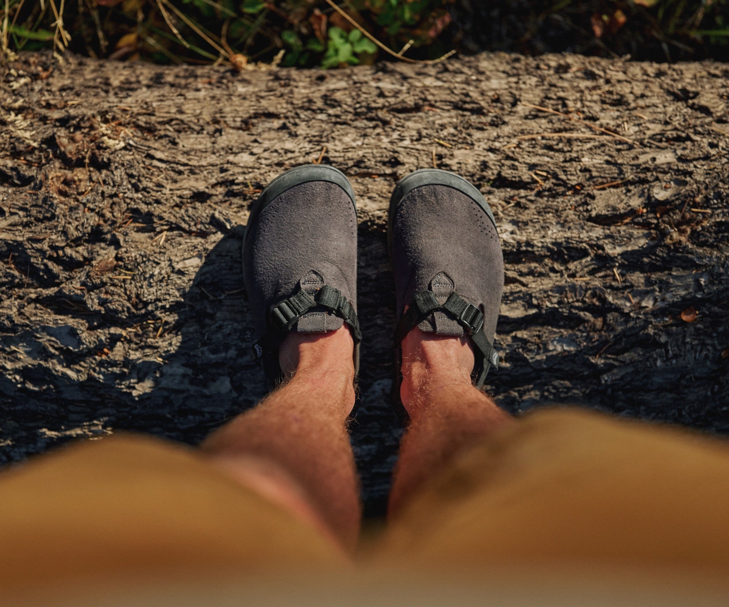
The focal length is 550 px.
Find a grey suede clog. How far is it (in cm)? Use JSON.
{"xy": [444, 265], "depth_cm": 55.3}
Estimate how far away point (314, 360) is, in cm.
49.7
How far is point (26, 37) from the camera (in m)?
0.649
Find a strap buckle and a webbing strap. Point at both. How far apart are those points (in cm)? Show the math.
Strap buckle: at (291, 310), depth ≈ 51.0 cm
Webbing strap: at (459, 315), depth ≈ 51.3 cm
Offset in the image plane ≈ 15.7 cm
Depth offset = 51.3 − 51.0 = 0.3 cm
Straight-line distance = √(offset in the image plane² + depth offset²) = √(15.7² + 0.3²) = 15.7 cm
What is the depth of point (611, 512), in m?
0.244
